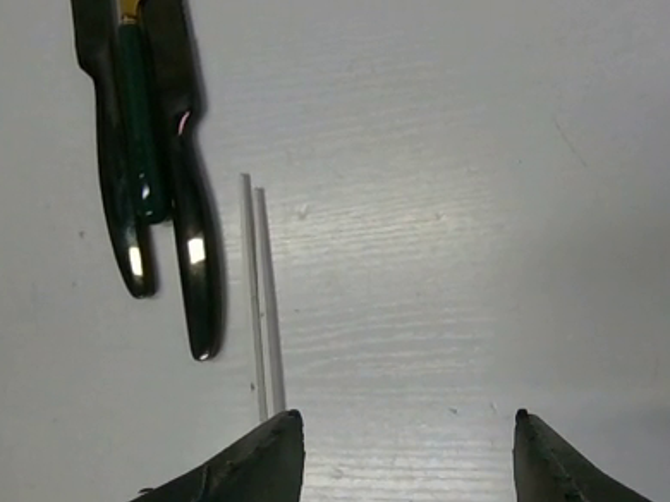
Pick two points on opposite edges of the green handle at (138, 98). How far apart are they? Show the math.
Physical span ≈ 8.2 cm
Edge pixels: (129, 22), (153, 222)
Span in the image = sqrt((153 - 129)^2 + (222 - 22)^2) = 201 px
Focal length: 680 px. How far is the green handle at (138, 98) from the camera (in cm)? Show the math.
Distance from the camera = focal length * physical span / span in the image = 680 * 8.2 / 201 = 27.7 cm
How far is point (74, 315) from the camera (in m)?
0.304
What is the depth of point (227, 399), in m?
0.286
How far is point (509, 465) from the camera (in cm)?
25.5
